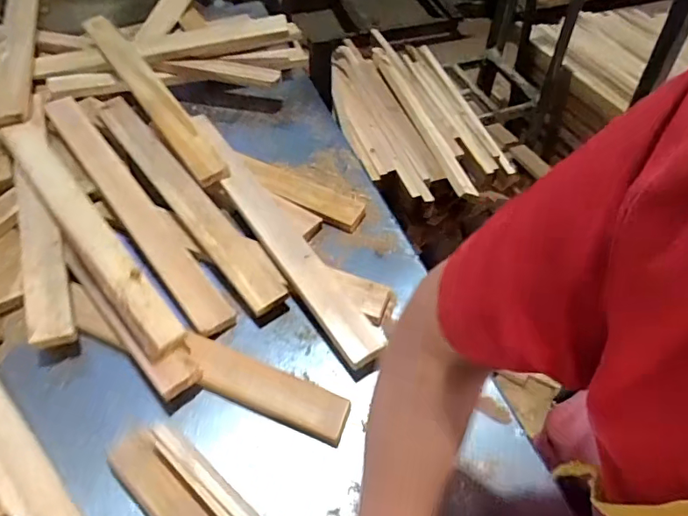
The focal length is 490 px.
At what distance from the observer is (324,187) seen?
2.715 ft

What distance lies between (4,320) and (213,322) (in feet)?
0.96

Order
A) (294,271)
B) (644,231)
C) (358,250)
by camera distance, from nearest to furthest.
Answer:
(644,231), (294,271), (358,250)

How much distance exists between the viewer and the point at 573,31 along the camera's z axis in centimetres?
139.0

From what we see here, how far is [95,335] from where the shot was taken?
0.66 meters

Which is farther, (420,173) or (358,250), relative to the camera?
(420,173)

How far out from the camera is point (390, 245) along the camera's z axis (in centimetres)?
76.8

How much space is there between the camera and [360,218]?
79.1 centimetres

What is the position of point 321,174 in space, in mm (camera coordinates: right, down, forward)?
(-40, -147, 866)

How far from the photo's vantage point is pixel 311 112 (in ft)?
3.38

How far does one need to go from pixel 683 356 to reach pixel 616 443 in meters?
0.06

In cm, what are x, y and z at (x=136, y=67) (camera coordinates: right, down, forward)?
(-38.8, -35.5, 90.8)

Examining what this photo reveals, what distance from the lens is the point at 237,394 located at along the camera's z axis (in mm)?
593

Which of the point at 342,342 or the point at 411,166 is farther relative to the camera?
the point at 411,166

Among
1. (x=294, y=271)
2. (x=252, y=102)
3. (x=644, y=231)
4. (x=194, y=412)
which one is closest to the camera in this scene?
(x=644, y=231)

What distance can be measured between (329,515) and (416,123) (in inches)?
37.47

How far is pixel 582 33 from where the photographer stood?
1.39m

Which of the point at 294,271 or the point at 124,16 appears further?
the point at 124,16

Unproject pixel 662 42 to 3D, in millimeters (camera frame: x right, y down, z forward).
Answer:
(724, -491, 1109)

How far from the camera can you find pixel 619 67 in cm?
139.9

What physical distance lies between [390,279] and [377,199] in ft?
0.57

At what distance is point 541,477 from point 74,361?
584mm

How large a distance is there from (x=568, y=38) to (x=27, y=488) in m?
1.59
